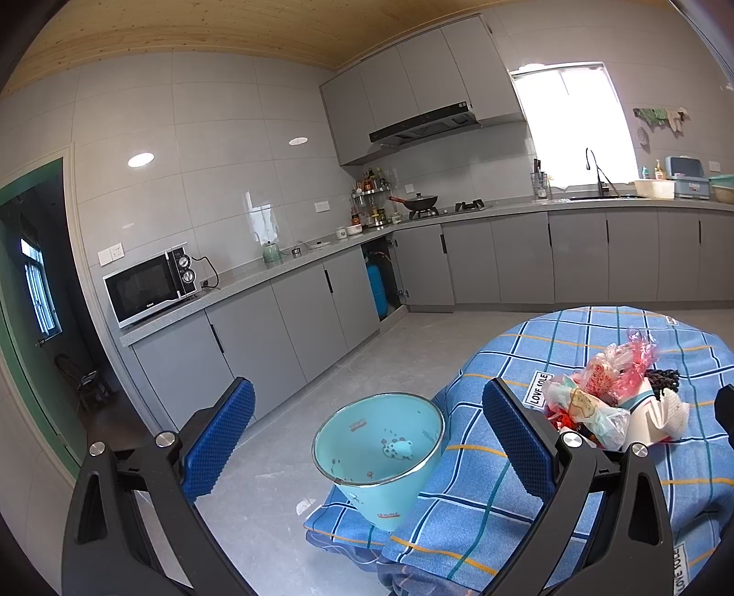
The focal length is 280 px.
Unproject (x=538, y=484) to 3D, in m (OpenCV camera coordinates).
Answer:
(0.052, 0.056, 0.060)

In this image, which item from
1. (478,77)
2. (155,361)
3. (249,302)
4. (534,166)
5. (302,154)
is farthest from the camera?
(302,154)

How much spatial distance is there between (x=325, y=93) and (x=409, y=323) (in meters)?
2.475

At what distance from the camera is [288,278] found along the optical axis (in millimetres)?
1521

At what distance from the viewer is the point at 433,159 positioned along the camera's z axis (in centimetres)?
241.9

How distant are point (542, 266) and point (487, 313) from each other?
58.7 centimetres

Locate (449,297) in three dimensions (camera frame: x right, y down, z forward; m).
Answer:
(0.673, -0.005, 2.246)

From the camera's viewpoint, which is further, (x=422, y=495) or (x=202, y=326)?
(x=202, y=326)

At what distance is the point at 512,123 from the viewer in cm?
185.0

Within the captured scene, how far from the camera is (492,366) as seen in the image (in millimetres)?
486

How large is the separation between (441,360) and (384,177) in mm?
2005

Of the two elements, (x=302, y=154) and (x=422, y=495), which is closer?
(x=422, y=495)

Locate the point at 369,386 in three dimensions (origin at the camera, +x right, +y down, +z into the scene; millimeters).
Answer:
(16, 517, 1601)

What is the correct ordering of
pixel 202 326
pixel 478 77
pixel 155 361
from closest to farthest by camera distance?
pixel 155 361
pixel 202 326
pixel 478 77

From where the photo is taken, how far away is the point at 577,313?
55.6cm

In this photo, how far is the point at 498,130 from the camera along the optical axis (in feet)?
6.413

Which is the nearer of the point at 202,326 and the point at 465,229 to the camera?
the point at 202,326

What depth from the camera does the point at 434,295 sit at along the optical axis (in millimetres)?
2330

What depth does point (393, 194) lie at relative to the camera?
2786 mm

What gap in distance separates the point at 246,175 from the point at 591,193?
2.736 meters

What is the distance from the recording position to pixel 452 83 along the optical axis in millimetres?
1692

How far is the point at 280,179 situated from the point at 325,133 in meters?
0.823
